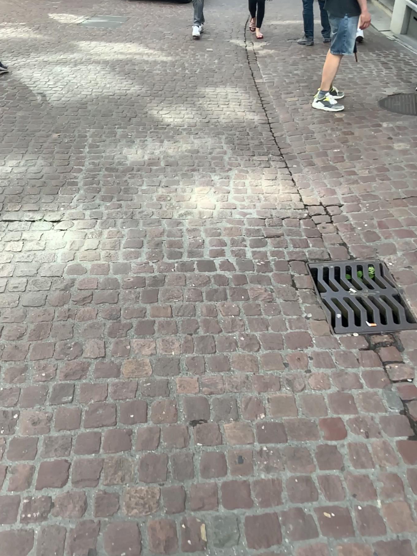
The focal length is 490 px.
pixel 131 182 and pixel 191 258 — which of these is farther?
pixel 131 182

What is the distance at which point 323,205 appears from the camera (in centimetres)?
295

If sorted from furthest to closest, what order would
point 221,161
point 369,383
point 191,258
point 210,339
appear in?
point 221,161, point 191,258, point 210,339, point 369,383

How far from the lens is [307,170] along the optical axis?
335 centimetres

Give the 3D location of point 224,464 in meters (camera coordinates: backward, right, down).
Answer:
(-1.56, 0.05, 0.59)

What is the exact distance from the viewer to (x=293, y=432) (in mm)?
1667

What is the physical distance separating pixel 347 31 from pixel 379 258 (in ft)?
7.56

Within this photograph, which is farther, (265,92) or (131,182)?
(265,92)

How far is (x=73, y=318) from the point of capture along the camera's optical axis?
209 centimetres

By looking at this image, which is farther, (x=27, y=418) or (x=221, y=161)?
(x=221, y=161)

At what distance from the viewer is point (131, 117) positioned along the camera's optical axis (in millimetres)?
4160

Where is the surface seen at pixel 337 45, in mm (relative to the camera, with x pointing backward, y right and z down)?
(-3893, 1030, -1852)

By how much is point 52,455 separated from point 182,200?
69.4 inches

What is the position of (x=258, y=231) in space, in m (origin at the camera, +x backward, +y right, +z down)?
(-2.72, 0.28, -0.26)

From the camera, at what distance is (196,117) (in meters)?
4.21

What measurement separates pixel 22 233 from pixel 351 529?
2.08 m

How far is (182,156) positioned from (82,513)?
2.59 m

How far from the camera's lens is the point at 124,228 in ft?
8.80

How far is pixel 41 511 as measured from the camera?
56.4 inches

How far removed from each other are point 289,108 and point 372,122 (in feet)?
2.52

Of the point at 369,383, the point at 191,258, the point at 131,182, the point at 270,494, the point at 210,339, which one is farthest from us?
the point at 131,182

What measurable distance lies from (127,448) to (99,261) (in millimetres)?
1084

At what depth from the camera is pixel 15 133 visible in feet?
12.4
